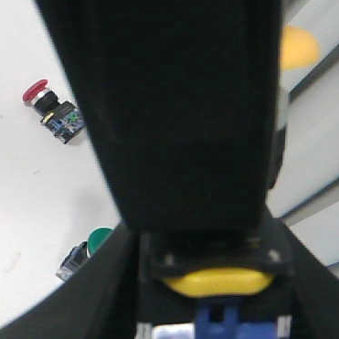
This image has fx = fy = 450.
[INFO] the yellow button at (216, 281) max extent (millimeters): 20
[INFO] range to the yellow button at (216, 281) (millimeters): 85
